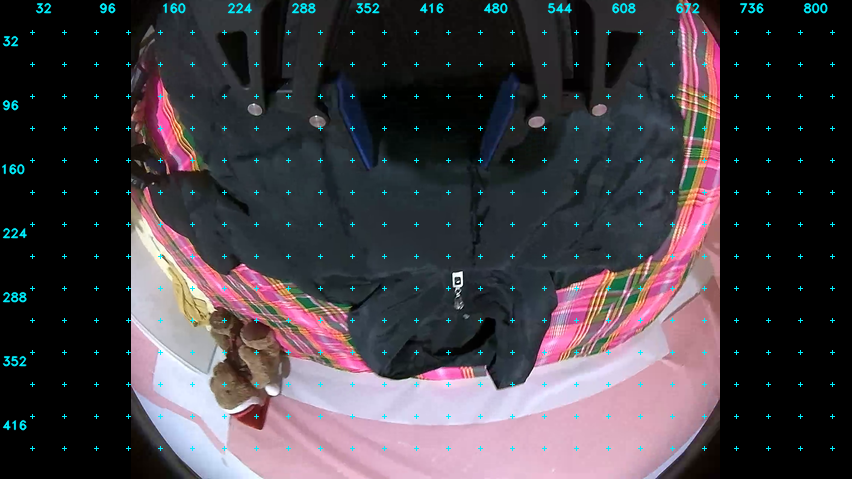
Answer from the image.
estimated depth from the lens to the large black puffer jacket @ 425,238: 159 millimetres
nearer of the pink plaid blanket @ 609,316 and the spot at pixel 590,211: The spot at pixel 590,211
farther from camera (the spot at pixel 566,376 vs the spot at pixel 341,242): The spot at pixel 566,376
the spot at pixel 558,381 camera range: 456 millimetres
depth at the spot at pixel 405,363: 308 millimetres
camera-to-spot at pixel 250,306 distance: 447 millimetres
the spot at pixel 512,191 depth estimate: 130 millimetres
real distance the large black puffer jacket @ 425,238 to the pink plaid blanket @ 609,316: 446 millimetres
